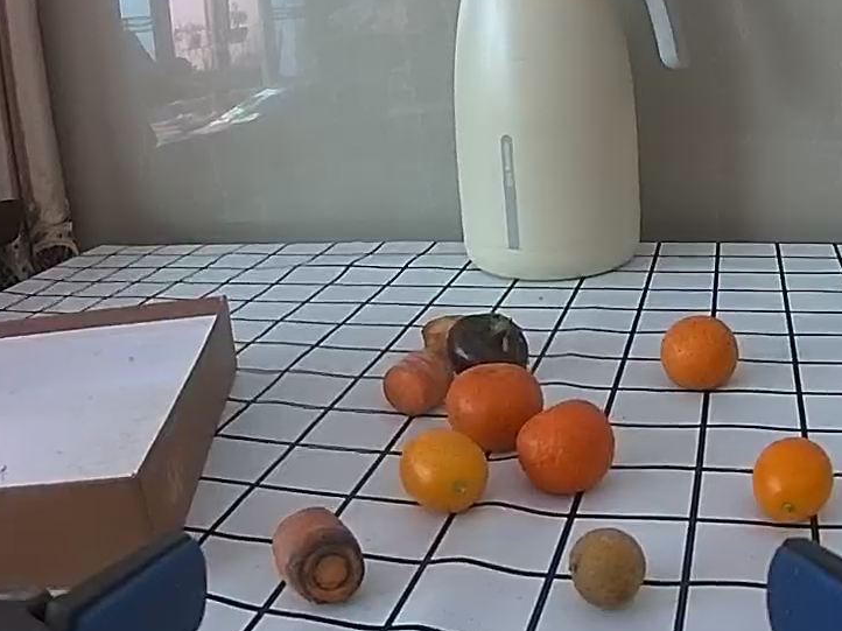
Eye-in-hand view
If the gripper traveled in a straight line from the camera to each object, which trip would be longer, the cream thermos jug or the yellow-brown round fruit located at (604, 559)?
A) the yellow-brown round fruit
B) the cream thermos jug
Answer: B) the cream thermos jug
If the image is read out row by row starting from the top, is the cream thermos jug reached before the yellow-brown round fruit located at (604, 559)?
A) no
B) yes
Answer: B) yes
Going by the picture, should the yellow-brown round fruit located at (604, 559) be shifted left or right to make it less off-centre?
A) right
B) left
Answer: B) left
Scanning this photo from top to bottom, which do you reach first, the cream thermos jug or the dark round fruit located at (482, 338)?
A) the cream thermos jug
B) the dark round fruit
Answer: A) the cream thermos jug
